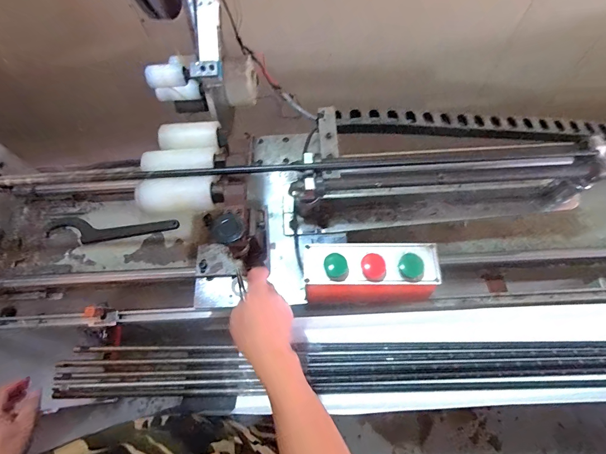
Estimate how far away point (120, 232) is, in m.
0.778
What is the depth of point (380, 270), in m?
0.532
